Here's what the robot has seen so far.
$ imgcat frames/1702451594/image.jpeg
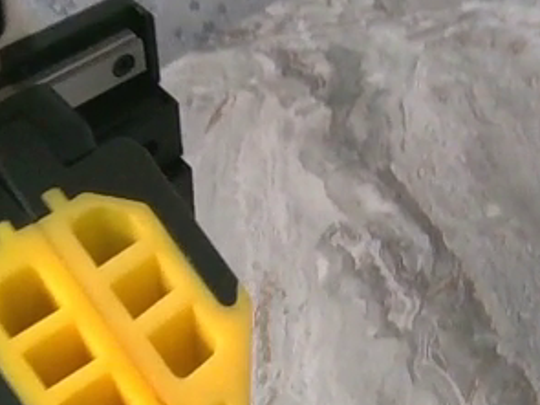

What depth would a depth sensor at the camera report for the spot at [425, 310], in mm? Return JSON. {"value_mm": 433}
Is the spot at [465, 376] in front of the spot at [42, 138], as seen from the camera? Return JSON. {"value": false}
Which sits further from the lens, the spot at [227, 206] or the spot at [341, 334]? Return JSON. {"value": "spot at [227, 206]"}
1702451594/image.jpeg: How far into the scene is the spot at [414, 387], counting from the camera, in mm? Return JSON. {"value_mm": 401}
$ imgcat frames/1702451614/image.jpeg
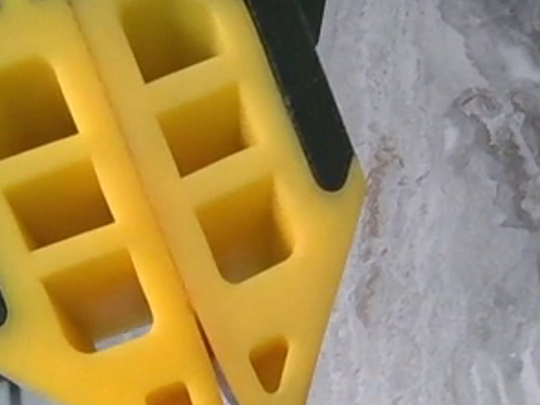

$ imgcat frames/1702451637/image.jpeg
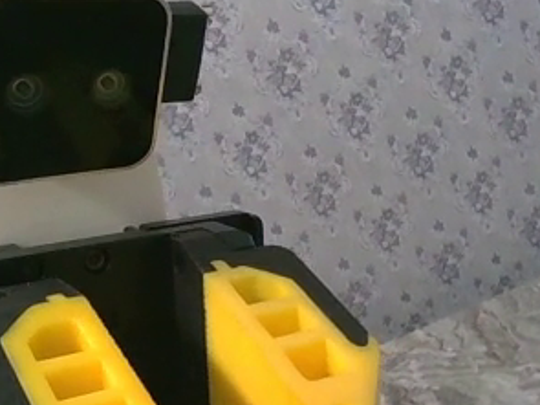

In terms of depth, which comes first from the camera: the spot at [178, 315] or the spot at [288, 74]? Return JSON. {"value": "spot at [178, 315]"}
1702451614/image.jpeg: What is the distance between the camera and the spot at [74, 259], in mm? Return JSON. {"value_mm": 80}
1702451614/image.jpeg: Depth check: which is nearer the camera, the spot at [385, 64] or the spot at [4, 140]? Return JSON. {"value": "spot at [4, 140]"}
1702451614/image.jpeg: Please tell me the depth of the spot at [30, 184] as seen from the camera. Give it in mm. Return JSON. {"value_mm": 80}
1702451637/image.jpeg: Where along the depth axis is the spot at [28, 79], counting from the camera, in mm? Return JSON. {"value_mm": 150}
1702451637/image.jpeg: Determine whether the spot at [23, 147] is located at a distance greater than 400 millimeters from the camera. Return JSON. {"value": false}
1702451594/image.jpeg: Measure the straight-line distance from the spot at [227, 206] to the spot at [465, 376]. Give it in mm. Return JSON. {"value_mm": 228}
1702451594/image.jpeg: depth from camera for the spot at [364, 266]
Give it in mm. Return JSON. {"value_mm": 471}
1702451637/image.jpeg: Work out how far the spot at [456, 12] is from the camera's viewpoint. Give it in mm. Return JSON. {"value_mm": 760}
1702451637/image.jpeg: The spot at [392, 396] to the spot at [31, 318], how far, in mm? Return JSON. {"value_mm": 561}
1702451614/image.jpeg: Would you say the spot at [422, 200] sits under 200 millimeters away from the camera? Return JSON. {"value": false}
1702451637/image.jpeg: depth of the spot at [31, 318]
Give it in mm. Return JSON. {"value_mm": 135}
